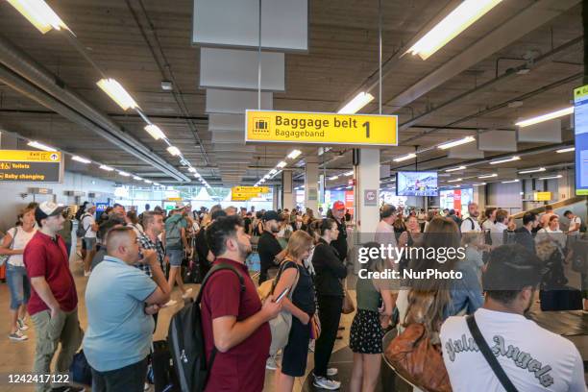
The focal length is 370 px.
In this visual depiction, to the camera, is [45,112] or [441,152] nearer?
[45,112]

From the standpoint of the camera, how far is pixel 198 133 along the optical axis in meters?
13.5

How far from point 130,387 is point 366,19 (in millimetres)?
5239

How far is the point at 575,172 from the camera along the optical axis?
2.94 metres

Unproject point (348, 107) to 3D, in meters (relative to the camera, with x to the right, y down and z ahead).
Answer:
(1.06, -1.73, 7.18)

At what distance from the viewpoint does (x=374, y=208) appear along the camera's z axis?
32.7ft

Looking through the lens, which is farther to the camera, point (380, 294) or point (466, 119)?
point (466, 119)

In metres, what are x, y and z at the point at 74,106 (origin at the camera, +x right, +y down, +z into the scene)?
(-4.83, -1.98, 8.09)

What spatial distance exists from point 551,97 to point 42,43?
36.3 feet

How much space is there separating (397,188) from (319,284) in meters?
11.2

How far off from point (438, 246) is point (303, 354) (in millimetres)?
1402

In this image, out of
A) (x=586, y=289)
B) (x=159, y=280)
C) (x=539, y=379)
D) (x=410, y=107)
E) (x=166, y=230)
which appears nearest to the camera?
(x=539, y=379)

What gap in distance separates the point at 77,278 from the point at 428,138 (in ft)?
41.1

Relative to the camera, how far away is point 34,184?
742 inches

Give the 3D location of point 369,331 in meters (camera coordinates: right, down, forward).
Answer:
(0.65, 1.16, 3.14)

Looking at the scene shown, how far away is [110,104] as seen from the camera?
9.91 metres

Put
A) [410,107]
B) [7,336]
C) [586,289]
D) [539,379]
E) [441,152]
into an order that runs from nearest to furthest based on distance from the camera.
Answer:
[539,379] < [586,289] < [7,336] < [410,107] < [441,152]

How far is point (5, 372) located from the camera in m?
3.86

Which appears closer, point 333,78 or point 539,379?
point 539,379

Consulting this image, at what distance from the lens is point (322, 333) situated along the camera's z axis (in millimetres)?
3656

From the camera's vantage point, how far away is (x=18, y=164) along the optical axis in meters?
9.60

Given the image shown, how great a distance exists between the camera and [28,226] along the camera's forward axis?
5117 mm

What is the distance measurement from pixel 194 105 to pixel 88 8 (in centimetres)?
483
